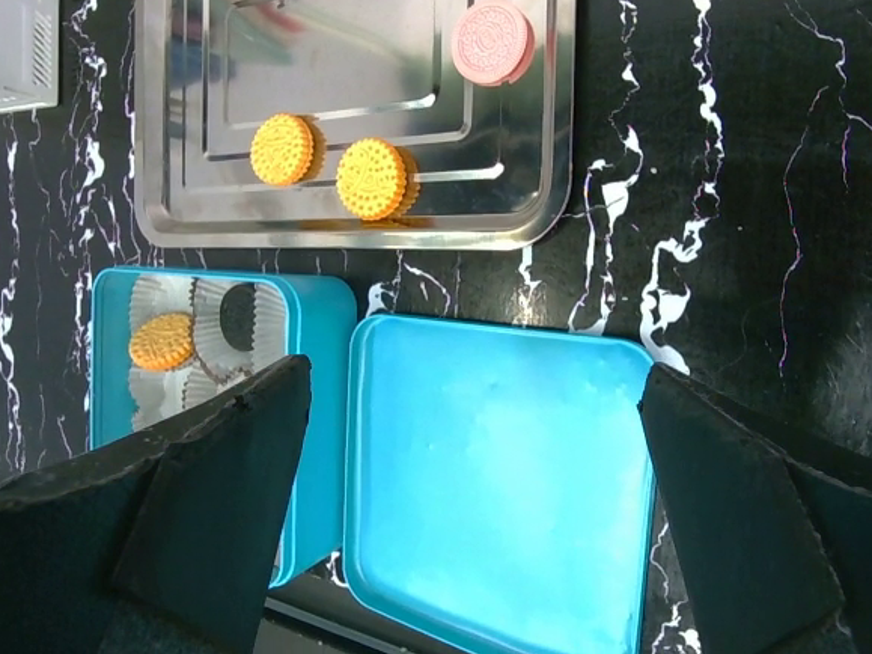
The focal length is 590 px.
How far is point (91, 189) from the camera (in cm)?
49.5
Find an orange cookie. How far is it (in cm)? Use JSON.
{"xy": [282, 146], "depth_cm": 38.4}
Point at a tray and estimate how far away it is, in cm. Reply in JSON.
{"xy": [249, 36], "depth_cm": 41.0}
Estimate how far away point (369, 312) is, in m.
0.374
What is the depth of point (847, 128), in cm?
25.9
